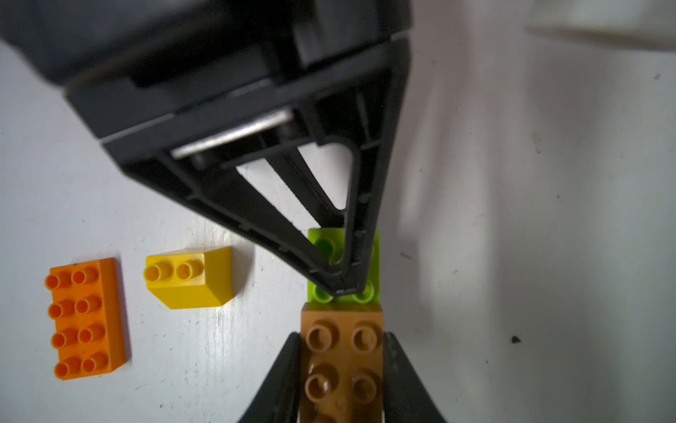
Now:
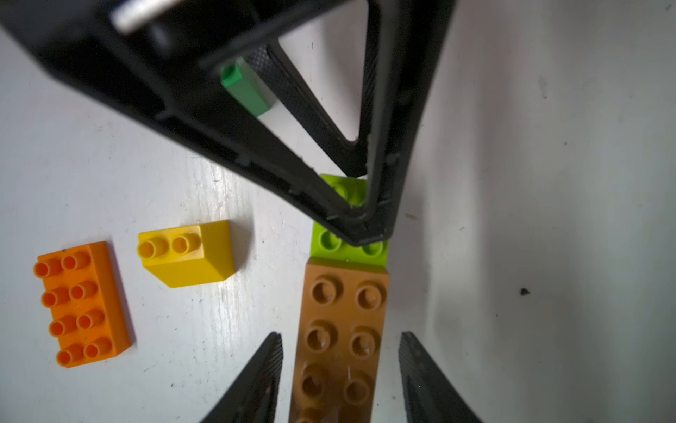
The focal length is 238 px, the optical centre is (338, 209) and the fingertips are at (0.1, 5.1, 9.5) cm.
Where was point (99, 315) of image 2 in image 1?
[100, 330]
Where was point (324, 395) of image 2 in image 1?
out of view
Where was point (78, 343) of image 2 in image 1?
[76, 357]
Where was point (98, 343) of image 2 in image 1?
[95, 357]
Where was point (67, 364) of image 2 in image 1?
[63, 377]
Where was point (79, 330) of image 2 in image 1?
[79, 344]
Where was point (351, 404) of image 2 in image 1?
out of view
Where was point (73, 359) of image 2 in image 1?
[70, 372]
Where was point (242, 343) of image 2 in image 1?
[234, 369]
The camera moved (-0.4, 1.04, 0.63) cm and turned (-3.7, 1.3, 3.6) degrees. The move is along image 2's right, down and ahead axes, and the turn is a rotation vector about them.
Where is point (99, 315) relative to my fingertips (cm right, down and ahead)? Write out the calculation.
In image 1: (100, 330)
Lens distortion: small
Without the rotation = (100, 330) rotated by (3.7, -1.3, -3.6) degrees = (105, 328)
Parallax in y = 328 - 315 = 13 px
Pixels from centre = 328 - 209 = 119 px
Depth = (focal length × move down - pixels from centre × move ahead) / parallax = (238 × 1.04 - 119 × 0.63) / 13 = (247.52 - 74.97) / 13 = 172.55 / 13 = 13.3 cm
Right of the camera ≈ -13.4 cm
Down from the camera ≈ 5.6 cm
Offset = (right, down, depth) - fingertips = (-13.4, 5.6, 13.3) - (0.1, 5.1, 9.5) = (-13.5, 0.5, 3.8) cm
Between the fingers? no
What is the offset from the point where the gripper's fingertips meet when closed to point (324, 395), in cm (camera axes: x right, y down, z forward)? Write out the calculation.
In image 1: out of view, so can't triangulate
Estimated depth ≈ 8.7 cm
Right of the camera ≈ -0.5 cm
Down from the camera ≈ 6.4 cm
Offset = (right, down, depth) - fingertips = (-0.5, 6.4, 8.7) - (0.1, 5.1, 9.5) = (-0.6, 1.3, -0.8) cm
Between the fingers? yes
